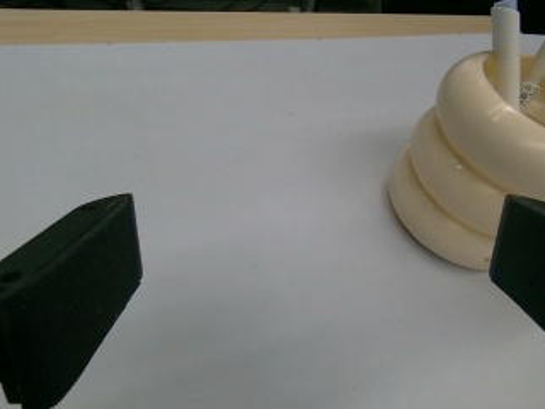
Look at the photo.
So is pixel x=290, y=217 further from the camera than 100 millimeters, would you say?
yep
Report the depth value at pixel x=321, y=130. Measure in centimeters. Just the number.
28.7
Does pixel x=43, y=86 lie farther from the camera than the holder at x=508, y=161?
yep
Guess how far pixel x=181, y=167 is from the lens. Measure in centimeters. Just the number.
24.0
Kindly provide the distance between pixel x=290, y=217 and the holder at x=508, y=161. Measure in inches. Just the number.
4.7
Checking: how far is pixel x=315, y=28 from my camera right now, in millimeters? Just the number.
439
